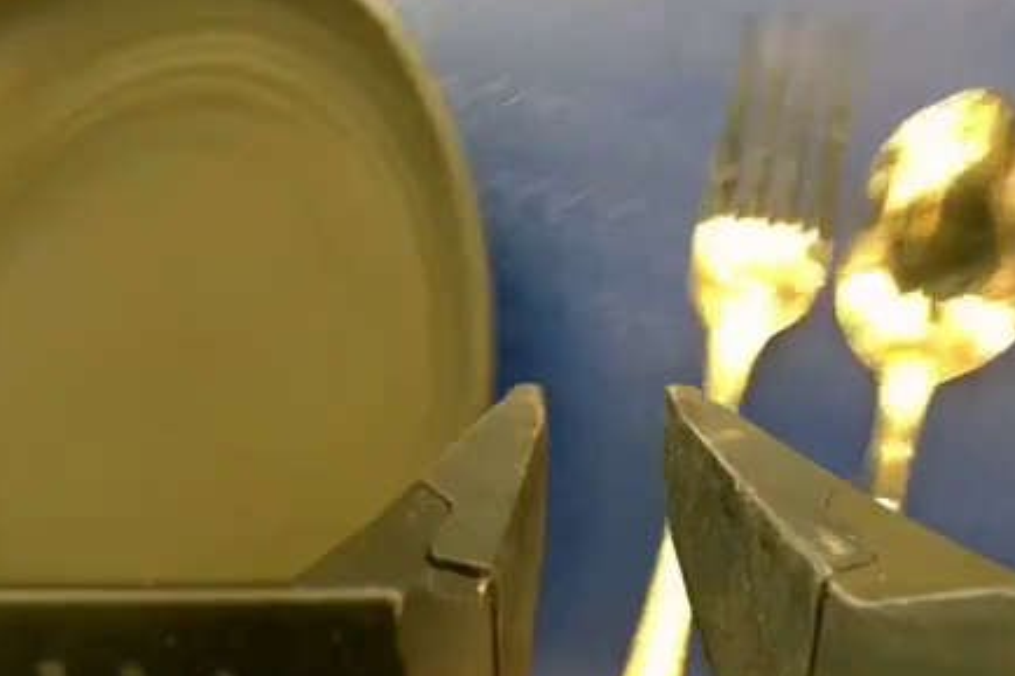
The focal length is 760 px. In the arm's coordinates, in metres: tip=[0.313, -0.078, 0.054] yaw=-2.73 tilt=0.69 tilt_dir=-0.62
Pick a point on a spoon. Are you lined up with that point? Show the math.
Spoon: pixel (953, 232)
Where the gripper would land if lowered vertically: (715, 445)
Offset right in the image ~ 0.051 m
Offset up in the image ~ 0.042 m
Image right, in the arm's axes = (cos(yaw), sin(yaw)) = (cos(-2.73), sin(-2.73)) = (-0.916, -0.400)
Image up, in the arm's axes = (-sin(yaw), cos(yaw)) = (0.400, -0.916)
Move = offset right * image right + offset up * image up = 0.051 * (-0.916, -0.400) + 0.042 * (0.400, -0.916) = (-0.030, -0.059) m
New position = tip + move = (0.313, -0.078) + (-0.030, -0.059) = (0.283, -0.137) m
Distance to move = sqrt((-0.030)**2 + (-0.059)**2) = 0.066 m
Lined up (within 0.02 m)? 0.066 >= 0.02, so no
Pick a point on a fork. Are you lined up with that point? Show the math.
Fork: pixel (763, 232)
Where the gripper would land if lowered vertically: (715, 445)
Offset right in the image ~ 0.013 m
Offset up in the image ~ 0.047 m
Image right, in the arm's axes = (cos(yaw), sin(yaw)) = (cos(-2.73), sin(-2.73)) = (-0.916, -0.400)
Image up, in the arm's axes = (-sin(yaw), cos(yaw)) = (0.400, -0.916)
Move = offset right * image right + offset up * image up = 0.013 * (-0.916, -0.400) + 0.047 * (0.400, -0.916) = (0.007, -0.048) m
New position = tip + move = (0.313, -0.078) + (0.007, -0.048) = (0.320, -0.126) m
Distance to move = sqrt(0.007**2 + (-0.048)**2) = 0.049 m
Lined up (within 0.02 m)? 0.049 >= 0.02, so no
